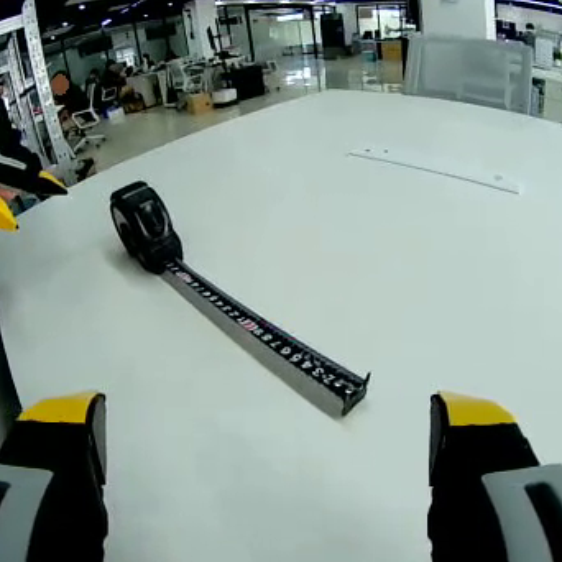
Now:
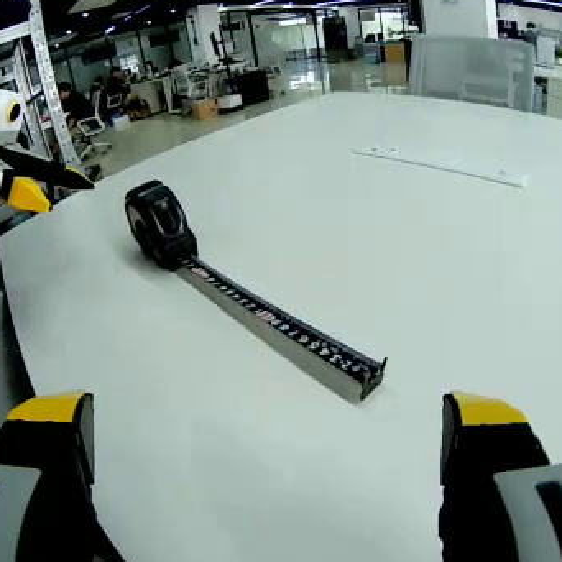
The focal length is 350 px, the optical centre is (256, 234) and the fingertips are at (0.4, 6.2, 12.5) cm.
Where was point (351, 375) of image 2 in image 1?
[332, 390]
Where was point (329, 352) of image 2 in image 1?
[311, 365]
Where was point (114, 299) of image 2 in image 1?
[99, 302]
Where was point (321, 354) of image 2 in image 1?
[303, 367]
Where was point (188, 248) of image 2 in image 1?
[172, 252]
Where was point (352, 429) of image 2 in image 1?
[336, 444]
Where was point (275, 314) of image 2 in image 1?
[258, 323]
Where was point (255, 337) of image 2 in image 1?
[237, 346]
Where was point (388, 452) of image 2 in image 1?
[370, 468]
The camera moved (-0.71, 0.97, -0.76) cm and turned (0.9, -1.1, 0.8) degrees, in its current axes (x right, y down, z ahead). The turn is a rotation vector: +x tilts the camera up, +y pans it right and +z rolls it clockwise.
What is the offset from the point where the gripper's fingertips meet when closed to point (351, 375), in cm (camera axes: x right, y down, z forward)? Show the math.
Same point in image 1: (332, 390)
Lens distortion: too large to triangulate
Depth: about 20.1 cm
Right of the camera: about 5.9 cm
Down from the camera: about 8.8 cm
From the fingertips = (right, down, depth) - fingertips = (5.9, 8.8, 20.1) - (0.4, 6.2, 12.5) = (5.5, 2.6, 7.6) cm
If I closed now, would that point be between the fingertips? no
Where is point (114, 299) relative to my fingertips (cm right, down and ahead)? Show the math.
Same point in image 1: (99, 302)
Lens distortion: too large to triangulate
Depth: about 33.2 cm
Right of the camera: about -14.6 cm
Down from the camera: about 6.6 cm
From the fingertips = (right, down, depth) - fingertips = (-14.6, 6.6, 33.2) - (0.4, 6.2, 12.5) = (-15.0, 0.4, 20.7) cm
If I closed now, would that point be between the fingertips? no
